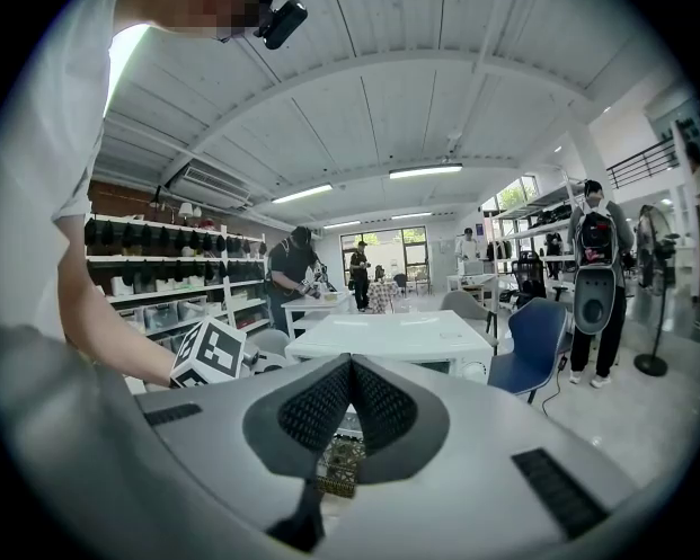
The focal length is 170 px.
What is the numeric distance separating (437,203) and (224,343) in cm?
502.2

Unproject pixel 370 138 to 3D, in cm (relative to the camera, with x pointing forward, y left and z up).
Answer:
(192.3, -27.4, 196.7)

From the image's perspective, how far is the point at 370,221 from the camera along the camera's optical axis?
4.918 meters

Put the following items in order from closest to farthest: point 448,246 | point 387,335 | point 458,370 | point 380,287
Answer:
point 458,370, point 387,335, point 380,287, point 448,246

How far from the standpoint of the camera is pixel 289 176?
2.744m

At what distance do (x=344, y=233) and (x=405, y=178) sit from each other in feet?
8.178

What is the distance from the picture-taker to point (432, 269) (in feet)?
15.991

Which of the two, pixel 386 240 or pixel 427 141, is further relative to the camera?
pixel 386 240

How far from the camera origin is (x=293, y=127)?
161.5 centimetres

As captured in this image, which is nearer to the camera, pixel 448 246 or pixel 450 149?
pixel 450 149

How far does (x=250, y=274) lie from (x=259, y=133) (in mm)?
2419

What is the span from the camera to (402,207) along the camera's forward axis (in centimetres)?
430.1

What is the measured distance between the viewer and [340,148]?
2.121m

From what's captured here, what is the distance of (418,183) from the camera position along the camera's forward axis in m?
3.234

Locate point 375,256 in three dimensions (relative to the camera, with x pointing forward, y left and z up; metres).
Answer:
(4.950, -0.766, 0.700)

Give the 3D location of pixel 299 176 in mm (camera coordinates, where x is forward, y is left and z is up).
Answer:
(2799, 955, 1924)

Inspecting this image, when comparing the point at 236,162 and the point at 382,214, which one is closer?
the point at 236,162

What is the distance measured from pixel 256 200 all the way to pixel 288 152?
66.52 inches

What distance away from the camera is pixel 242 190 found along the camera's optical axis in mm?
2678

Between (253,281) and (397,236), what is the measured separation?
154.80 inches

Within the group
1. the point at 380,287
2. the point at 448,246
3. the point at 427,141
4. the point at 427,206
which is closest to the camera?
the point at 427,141

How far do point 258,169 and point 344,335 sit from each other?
3190 mm

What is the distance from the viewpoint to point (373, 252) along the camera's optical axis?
4955 mm
